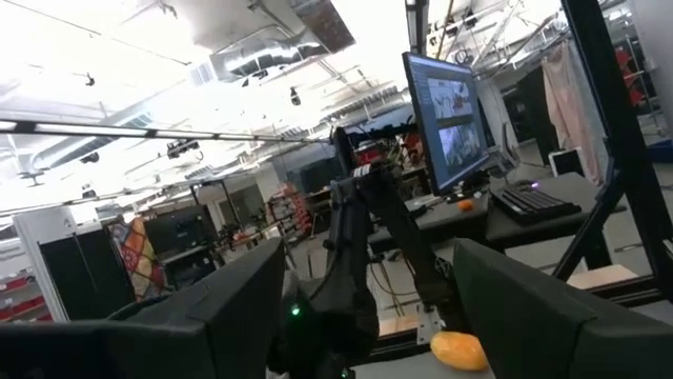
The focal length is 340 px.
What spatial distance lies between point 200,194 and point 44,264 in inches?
79.22

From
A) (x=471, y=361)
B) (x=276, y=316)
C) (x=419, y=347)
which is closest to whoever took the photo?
(x=276, y=316)

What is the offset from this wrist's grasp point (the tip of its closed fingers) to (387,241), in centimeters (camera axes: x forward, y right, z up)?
(109.1, 15.9, -15.3)

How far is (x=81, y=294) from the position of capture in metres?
4.313

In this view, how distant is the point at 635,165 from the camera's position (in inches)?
20.94

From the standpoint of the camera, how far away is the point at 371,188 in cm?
50.3

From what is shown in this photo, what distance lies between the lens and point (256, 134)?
17.789 ft

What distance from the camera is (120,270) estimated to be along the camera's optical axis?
4717 millimetres

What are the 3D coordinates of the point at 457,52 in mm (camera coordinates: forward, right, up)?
(4868, 1702, 2019)

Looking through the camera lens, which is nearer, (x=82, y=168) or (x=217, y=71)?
(x=217, y=71)

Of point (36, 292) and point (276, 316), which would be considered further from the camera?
point (36, 292)

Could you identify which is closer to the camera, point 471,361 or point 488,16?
point 471,361

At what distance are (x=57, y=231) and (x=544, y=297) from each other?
5.914 metres

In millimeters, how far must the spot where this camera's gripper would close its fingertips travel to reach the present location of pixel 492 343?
42

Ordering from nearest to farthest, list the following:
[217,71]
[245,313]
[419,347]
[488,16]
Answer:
1. [245,313]
2. [419,347]
3. [217,71]
4. [488,16]

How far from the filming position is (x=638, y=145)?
20.68 inches

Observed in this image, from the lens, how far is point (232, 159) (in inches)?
213.14

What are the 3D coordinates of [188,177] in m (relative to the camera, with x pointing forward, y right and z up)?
(5.206, -2.311, 0.236)

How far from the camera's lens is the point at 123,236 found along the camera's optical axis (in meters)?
4.804

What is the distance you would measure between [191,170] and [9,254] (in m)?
2.585

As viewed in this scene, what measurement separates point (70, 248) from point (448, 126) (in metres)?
5.118

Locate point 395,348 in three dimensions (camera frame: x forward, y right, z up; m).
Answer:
(0.684, 0.114, -0.315)

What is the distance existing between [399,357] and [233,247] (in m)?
4.290

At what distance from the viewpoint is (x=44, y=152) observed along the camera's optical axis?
4.177 m

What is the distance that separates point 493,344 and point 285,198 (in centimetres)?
544.5

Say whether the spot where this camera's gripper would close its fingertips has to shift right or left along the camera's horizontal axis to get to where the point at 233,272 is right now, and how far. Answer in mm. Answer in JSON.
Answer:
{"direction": "left", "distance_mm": 35}

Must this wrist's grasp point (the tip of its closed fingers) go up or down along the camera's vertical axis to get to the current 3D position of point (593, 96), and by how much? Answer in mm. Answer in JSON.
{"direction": "up", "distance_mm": 173}
